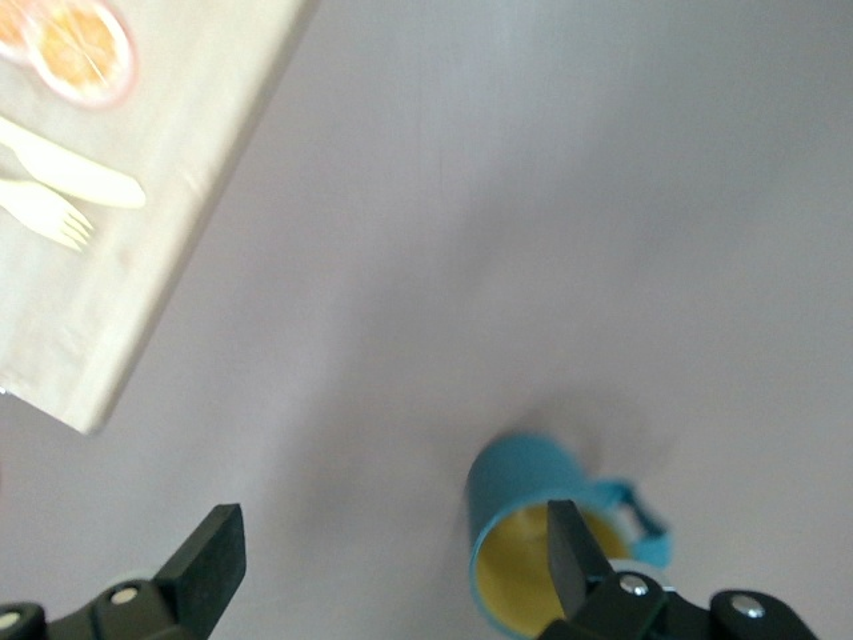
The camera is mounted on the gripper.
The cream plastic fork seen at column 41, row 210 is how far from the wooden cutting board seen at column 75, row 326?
They're about 2.9 inches apart.

